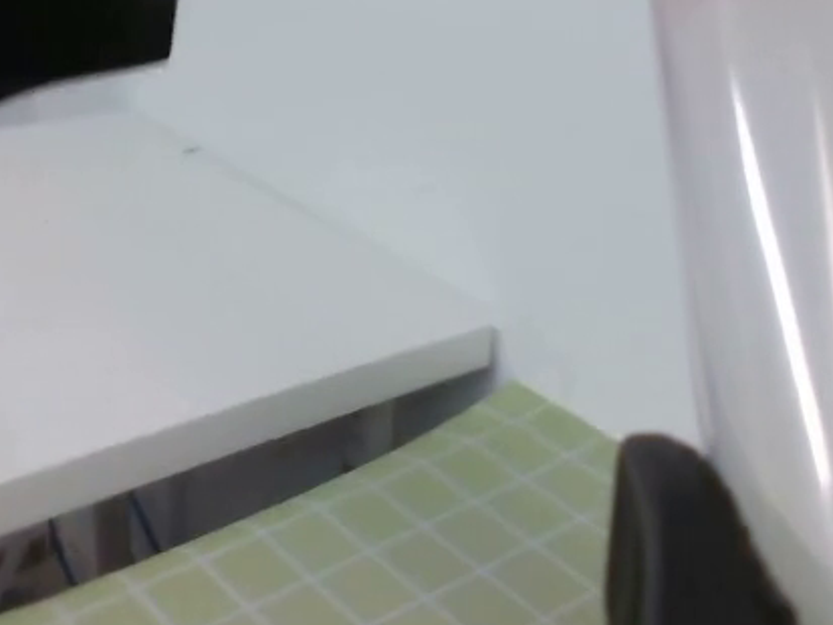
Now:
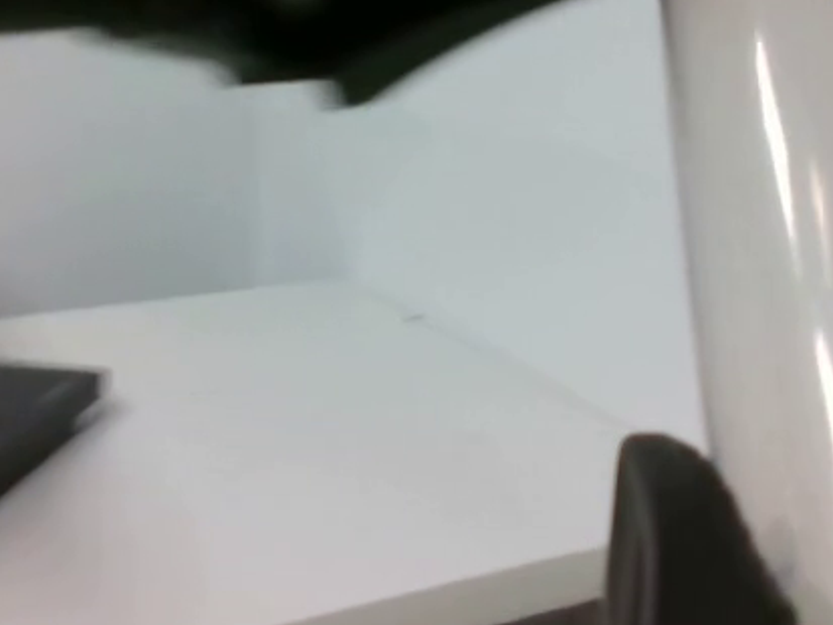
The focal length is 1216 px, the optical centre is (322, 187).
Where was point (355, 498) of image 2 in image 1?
[129, 336]
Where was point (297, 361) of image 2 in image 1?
[74, 201]
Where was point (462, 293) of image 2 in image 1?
[234, 127]
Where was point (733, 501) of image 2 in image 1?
on the gripper
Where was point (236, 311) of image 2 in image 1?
[13, 150]
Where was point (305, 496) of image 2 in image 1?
[81, 338]
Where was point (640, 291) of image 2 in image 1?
[391, 128]
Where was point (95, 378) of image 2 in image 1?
out of view
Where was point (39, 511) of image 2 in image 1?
out of view
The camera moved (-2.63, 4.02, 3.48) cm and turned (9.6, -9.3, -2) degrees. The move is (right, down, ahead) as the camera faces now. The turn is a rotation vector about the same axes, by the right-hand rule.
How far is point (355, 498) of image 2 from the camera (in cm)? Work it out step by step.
Match in image 1: (129, 336)
Lens distortion: small
With the camera's turn undone = (129, 336) rotated by (-9.6, 9.3, 2) degrees = (316, 543)
Disparity in y = 543 - 498 = 45 px
Pixels from centre = 543 - 187 = 356 px
Depth = (focal length · move down - pixels from centre · move ahead) / disparity = (1216 · 4.02 - 356 · 3.48) / 45 = (4888.32 - 1238.88) / 45 = 3649.44 / 45 = 81.1 cm
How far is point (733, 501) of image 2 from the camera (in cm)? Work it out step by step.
Match in image 1: it moves with the camera, so can't triangulate
Estimated depth ≈ 9.8 cm
